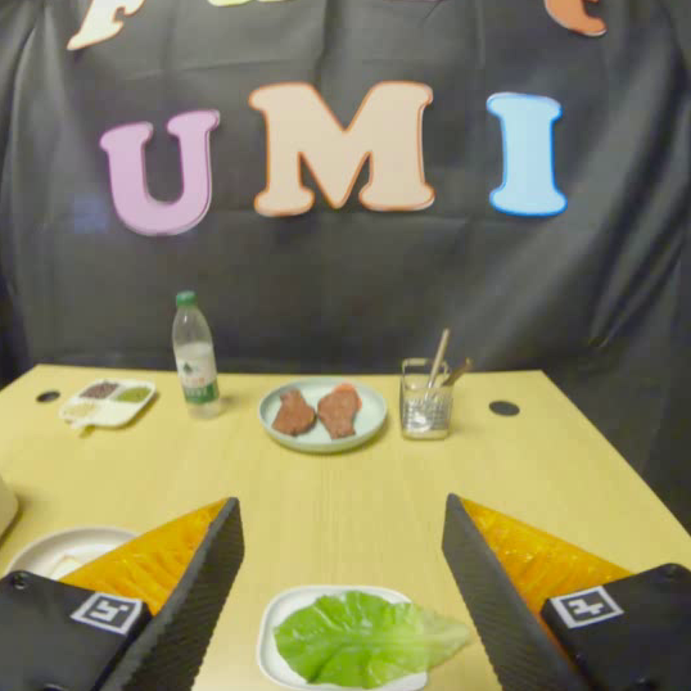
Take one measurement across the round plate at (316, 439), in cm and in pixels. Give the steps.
True size ≈ 20.7 cm
Opposite edges: (258, 415), (385, 415)
Size in pixels = 385 - 258 = 127 px
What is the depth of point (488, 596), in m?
0.09
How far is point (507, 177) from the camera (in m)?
0.77
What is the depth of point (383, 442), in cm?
62.4
